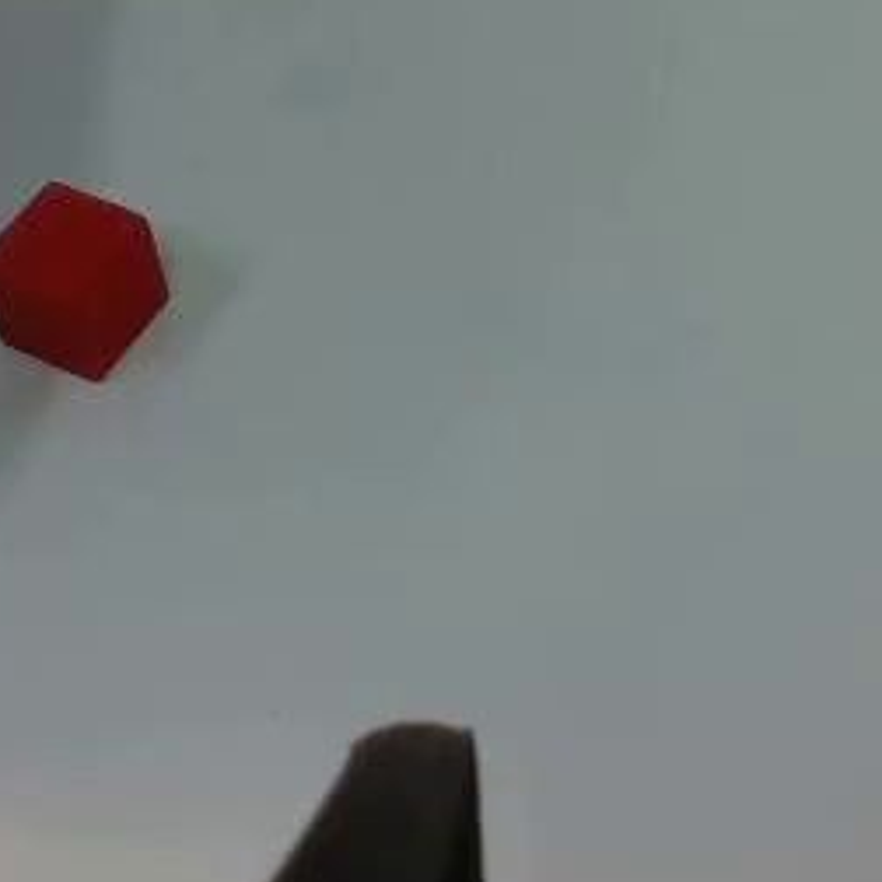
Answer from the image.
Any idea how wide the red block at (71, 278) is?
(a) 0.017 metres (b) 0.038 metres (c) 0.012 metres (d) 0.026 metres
(b) 0.038 metres
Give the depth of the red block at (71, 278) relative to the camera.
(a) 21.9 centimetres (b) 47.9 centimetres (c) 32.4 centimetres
(b) 47.9 centimetres
